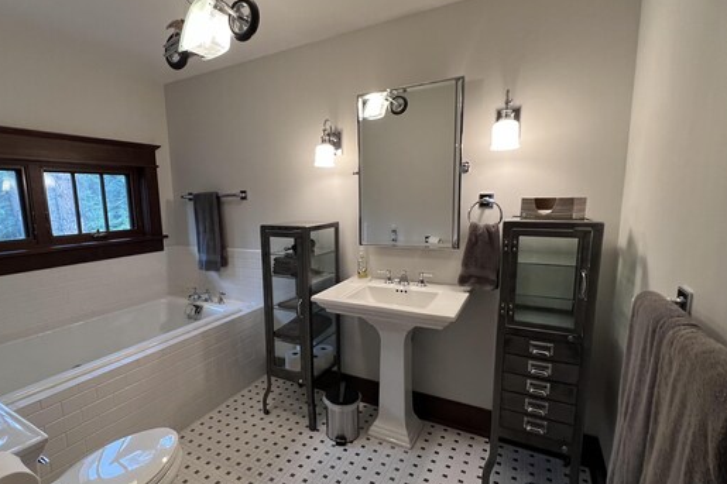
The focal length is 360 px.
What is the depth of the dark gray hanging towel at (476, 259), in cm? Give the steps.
Opposite edges: (485, 223), (479, 287)
Real size ≈ 34.5 cm
Size in pixels = sqrt((485 - 479)^2 + (287 - 223)^2) = 64 px
Distance from the camera = focal length * real size / size in pixels = 360 * 34.5 / 64 = 194.1 cm
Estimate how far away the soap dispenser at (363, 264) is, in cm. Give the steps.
Opposite edges: (362, 246), (362, 279)
Real size ≈ 21.7 cm
Size in pixels = 279 - 246 = 33 px
Distance from the camera = focal length * real size / size in pixels = 360 * 21.7 / 33 = 236.7 cm
